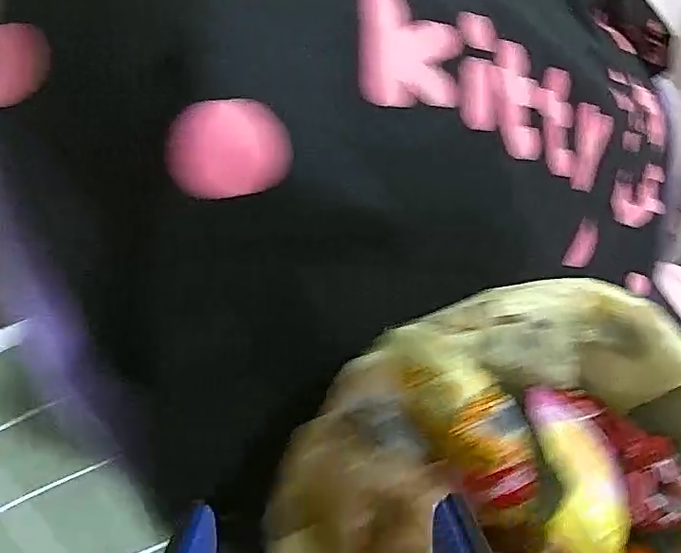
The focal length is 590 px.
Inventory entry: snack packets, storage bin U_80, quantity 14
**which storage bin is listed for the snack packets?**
The snack packets are listed in storage bin U_80.

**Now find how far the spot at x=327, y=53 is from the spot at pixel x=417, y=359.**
13.4 cm

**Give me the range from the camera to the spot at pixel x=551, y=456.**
22.5 cm

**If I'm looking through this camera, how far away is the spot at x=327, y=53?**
23.7 cm

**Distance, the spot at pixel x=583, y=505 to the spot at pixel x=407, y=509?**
7.9 cm

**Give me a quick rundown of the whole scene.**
A black surface with pink dots and pink lettering that includes "kitty" fills most of the view. At lower right is a rounded pale yellowish container with red, yellow and orange wrapper-like items in it, and a greenish surface with white lines shows at lower left. The image is blurry, and two blue gripper tips are at the bottom edge.

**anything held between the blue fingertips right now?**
No, the fingertips are apart and don't appear to be holding anything.

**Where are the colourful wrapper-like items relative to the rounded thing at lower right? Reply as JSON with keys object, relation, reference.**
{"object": "colourful wrapper-like items", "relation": "in", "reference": "rounded pale yellowish container"}

